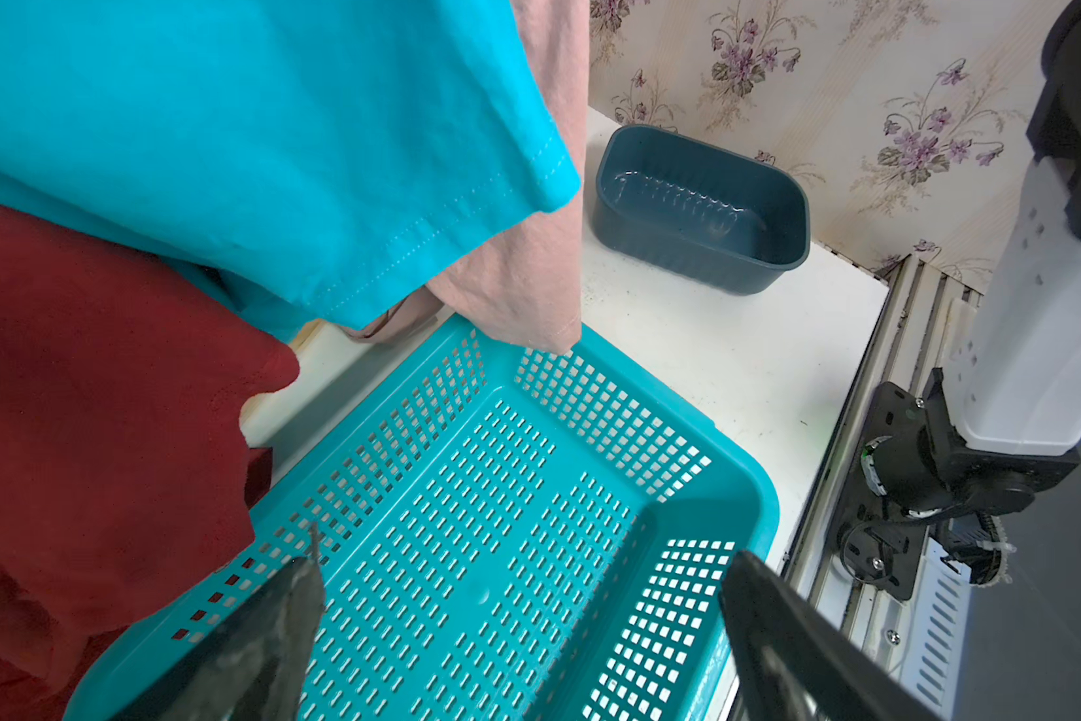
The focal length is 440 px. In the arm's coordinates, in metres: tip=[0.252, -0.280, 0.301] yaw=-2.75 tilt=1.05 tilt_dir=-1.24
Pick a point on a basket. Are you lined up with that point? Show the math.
Basket: pixel (534, 505)
Spot straight below the gripper: (490, 619)
Error right in the picture: about 0.035 m
Error up in the picture: about 0.079 m
Picture right, in the arm's axes = (cos(yaw), sin(yaw)) = (cos(-2.75), sin(-2.75)) = (-0.924, -0.382)
Picture up, in the arm's axes = (-sin(yaw), cos(yaw)) = (0.382, -0.924)
Move = error right * picture right + error up * picture up = 0.035 * (-0.924, -0.382) + 0.079 * (0.382, -0.924) = (-0.002, -0.086) m
Target = tip + move = (0.252, -0.280) + (-0.002, -0.086) = (0.250, -0.366) m
Length of the move = sqrt((-0.002)^2 + (-0.086)^2) = 0.086 m
Lined up (within 0.02 m)? 0.086 >= 0.02, so no
